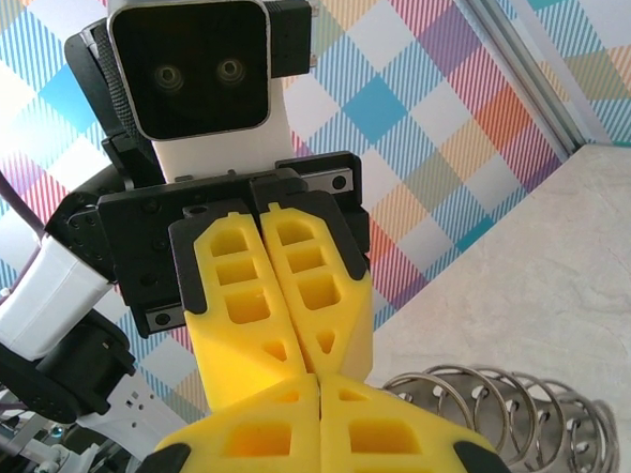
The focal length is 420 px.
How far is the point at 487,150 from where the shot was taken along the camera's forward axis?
0.797 m

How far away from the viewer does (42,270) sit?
316mm

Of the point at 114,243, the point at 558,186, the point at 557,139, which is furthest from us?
the point at 557,139

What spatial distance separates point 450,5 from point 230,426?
0.813 m

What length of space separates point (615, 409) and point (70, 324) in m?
0.515

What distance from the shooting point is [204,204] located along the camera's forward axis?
143 mm

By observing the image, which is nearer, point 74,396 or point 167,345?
point 74,396

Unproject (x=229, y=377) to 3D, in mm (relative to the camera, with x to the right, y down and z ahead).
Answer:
(-21, 35, 105)

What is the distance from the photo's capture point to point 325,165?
17.1 cm

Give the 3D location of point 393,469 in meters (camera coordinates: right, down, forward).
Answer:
(0.011, 0.032, 0.057)

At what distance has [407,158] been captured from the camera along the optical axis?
77.7cm

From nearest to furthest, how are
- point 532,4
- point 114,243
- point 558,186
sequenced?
point 114,243
point 532,4
point 558,186

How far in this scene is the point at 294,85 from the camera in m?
0.713

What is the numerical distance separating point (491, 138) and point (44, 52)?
77.4cm

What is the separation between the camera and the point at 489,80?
76.1 cm

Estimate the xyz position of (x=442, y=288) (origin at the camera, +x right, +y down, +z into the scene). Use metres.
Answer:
(0.224, 0.091, 0.739)

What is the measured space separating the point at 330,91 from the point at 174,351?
56.8 centimetres

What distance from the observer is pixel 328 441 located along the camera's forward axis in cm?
6.3

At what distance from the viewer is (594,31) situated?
0.584m

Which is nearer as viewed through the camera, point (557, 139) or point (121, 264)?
point (121, 264)

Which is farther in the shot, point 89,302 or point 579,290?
point 579,290

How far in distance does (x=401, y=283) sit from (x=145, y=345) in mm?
513

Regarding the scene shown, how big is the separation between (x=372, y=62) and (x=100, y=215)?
674mm
